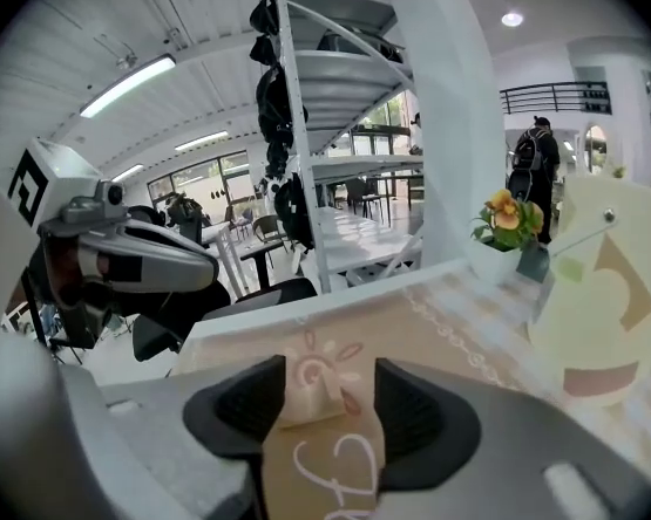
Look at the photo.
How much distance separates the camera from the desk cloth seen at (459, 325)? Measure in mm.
Somewhere near 178 millimeters.
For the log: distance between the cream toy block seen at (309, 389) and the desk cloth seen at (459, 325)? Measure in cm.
About 19.0 centimeters, straight-line.
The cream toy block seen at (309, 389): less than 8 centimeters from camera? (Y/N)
N
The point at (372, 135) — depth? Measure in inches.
It's roughly 181.3 inches from the lens.
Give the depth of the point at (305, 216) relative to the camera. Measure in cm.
Roughly 60.4 centimeters.
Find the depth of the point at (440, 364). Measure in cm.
Approximately 13.9 centimeters.
